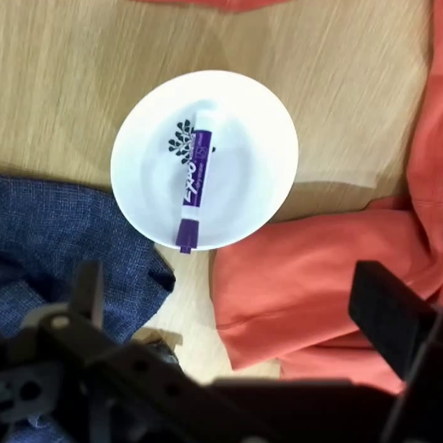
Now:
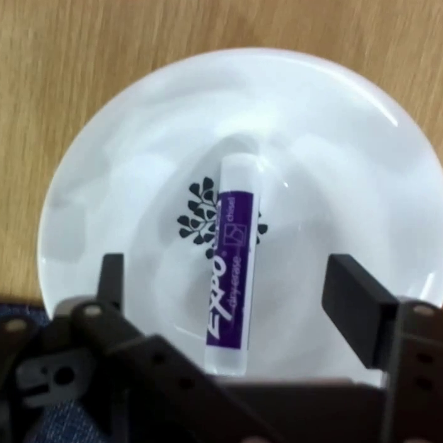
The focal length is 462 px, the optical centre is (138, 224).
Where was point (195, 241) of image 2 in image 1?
[177, 153]
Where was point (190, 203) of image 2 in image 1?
[176, 133]
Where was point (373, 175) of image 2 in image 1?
[268, 129]
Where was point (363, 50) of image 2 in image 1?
[274, 60]
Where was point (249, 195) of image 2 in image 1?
[210, 133]
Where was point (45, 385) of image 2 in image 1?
on the gripper
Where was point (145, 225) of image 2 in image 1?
[152, 144]
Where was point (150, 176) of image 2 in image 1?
[160, 119]
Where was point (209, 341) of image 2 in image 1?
[184, 203]
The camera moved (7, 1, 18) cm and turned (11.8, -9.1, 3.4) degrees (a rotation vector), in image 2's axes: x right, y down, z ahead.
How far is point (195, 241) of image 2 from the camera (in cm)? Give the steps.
Same point in image 1: (177, 153)
Lens distortion: small
Without the rotation = (177, 153) rotated by (-11.8, 9.1, -3.4) degrees = (250, 244)
Shift in x = 250 - 195 = 55 px
Pixels from centre = 250 - 138 = 112 px
Depth = (focal length * move right - pixels from centre * move ahead) / shift = (462 * 7 - 112 * 18) / 55 = (3234 - 2016) / 55 = 1218 / 55 = 22.1 cm
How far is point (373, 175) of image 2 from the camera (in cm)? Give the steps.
Same point in image 1: (268, 129)
Lens distortion: small
Without the rotation = (268, 129) rotated by (-11.8, 9.1, -3.4) degrees = (344, 213)
Shift in y = 213 - 175 = 38 px
Pixels from centre = 213 - 224 = -11 px
Depth = (focal length * move down - pixels from centre * move ahead) / shift = (462 * 1 - (-11) * 18) / 38 = (462 - (-198)) / 38 = 660 / 38 = 17.4 cm
